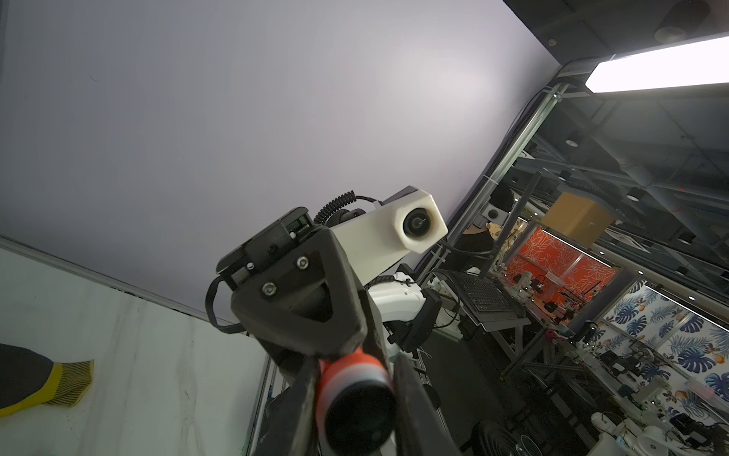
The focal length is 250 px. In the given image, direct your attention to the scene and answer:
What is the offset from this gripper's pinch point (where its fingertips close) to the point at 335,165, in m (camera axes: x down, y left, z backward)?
(-0.186, 0.057, -0.528)

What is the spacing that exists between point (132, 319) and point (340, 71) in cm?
68.3

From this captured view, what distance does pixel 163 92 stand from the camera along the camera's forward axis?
0.53 meters

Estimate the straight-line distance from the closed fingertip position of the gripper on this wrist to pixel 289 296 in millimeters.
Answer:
54

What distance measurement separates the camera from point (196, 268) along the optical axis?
2.230ft

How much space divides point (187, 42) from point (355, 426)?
0.67 m

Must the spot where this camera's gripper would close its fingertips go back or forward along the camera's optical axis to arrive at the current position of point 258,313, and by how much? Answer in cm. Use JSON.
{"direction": "forward", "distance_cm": 2.4}

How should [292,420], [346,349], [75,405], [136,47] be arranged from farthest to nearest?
1. [136,47]
2. [75,405]
3. [346,349]
4. [292,420]

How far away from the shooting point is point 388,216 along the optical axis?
0.18 metres

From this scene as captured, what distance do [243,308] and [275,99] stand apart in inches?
21.14

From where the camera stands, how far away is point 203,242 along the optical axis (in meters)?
0.66

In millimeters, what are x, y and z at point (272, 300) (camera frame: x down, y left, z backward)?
(37, 45, -133)

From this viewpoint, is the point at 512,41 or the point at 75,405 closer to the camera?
the point at 75,405

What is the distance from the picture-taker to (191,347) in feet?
1.92

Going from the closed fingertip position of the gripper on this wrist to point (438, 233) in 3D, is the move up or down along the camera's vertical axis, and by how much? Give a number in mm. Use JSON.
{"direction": "up", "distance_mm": 45}

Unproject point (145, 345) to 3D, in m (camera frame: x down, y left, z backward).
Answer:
(0.237, 0.448, -0.537)

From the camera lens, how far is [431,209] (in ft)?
0.59

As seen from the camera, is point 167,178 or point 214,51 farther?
point 167,178

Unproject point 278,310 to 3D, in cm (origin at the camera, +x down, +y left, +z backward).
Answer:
(3.7, 3.7, -11.7)

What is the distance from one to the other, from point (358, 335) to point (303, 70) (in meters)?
0.58

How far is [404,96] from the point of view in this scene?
0.58 m

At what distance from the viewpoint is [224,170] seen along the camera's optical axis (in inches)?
23.56

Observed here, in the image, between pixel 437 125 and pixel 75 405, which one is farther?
pixel 437 125

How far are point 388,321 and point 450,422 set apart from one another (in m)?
2.04

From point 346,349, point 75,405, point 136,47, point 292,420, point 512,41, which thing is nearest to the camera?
point 292,420

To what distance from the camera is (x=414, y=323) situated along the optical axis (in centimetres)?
43.6

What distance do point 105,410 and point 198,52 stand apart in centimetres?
62.7
